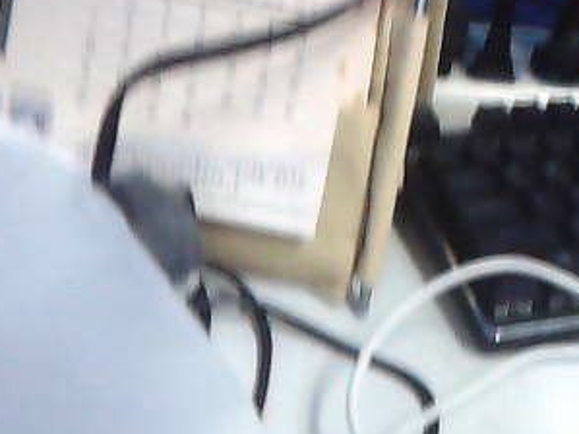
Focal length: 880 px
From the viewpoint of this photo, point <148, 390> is 0.250 metres away.
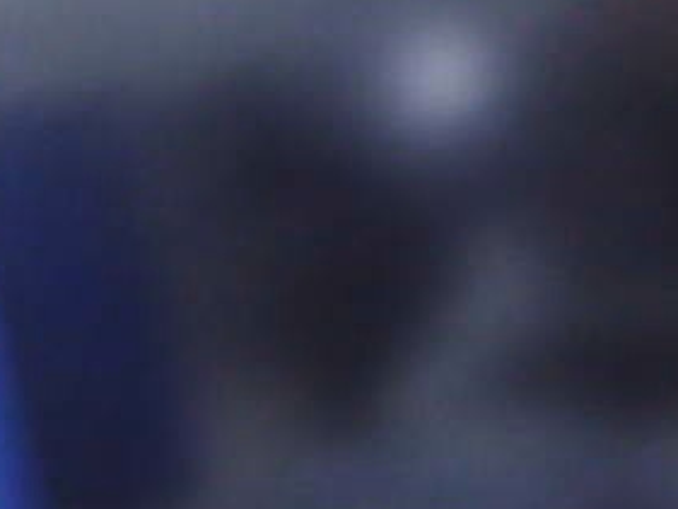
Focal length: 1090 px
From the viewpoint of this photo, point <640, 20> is 0.427 metres away.
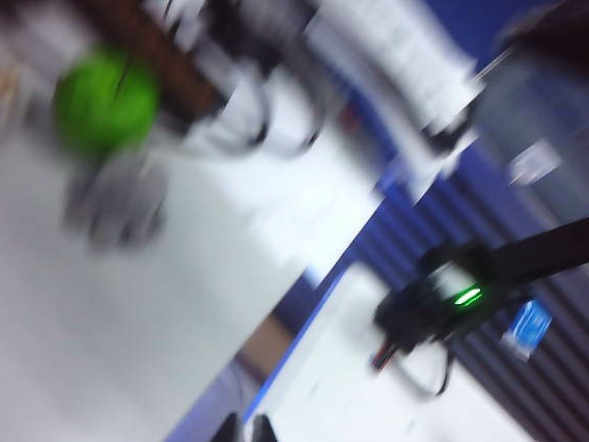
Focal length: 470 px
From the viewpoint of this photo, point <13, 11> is 0.425 metres away.
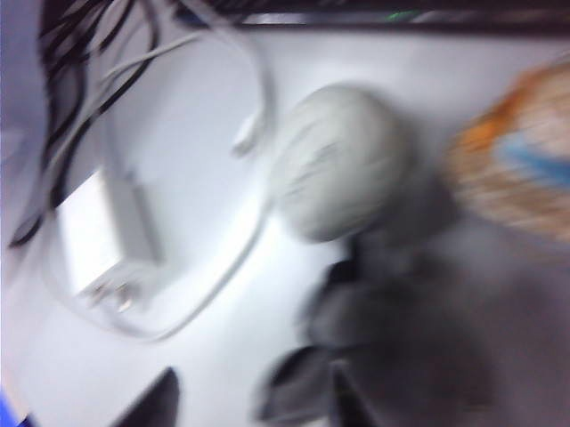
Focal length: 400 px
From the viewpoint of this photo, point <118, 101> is 0.317 metres away.
